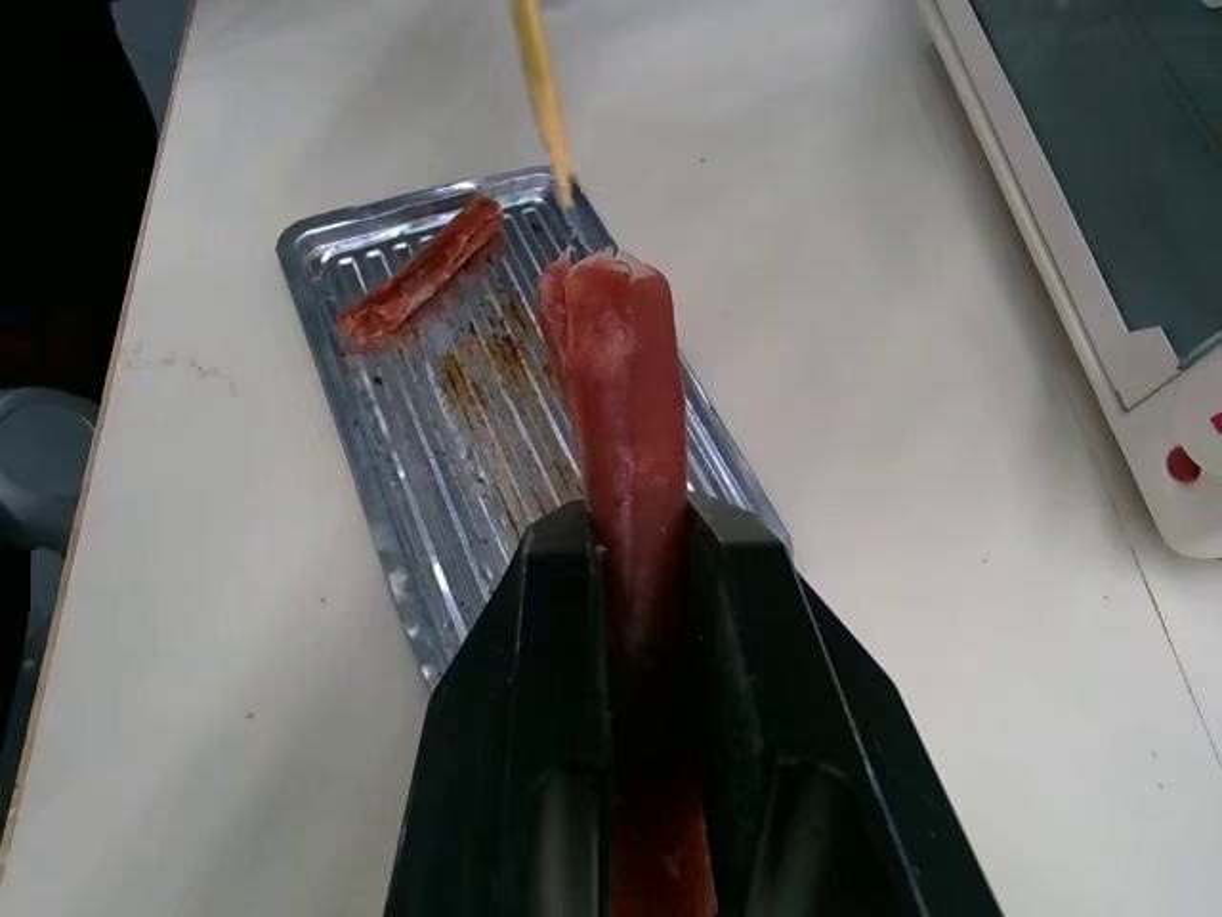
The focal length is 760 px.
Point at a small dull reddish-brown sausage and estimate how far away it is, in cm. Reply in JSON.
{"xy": [384, 310], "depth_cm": 30.6}
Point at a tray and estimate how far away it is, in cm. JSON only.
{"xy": [451, 421], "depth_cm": 30.0}
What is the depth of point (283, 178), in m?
0.36
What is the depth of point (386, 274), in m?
0.33
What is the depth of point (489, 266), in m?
0.34
